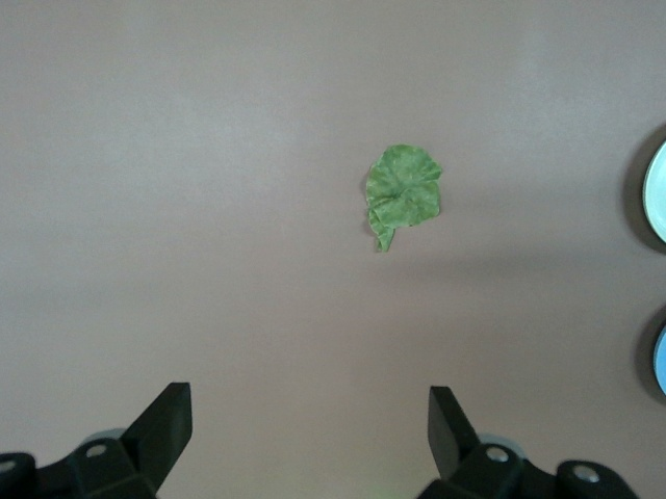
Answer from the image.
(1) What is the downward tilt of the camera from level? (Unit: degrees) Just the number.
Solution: 81
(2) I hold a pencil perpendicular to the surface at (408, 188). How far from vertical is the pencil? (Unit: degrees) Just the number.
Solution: 5
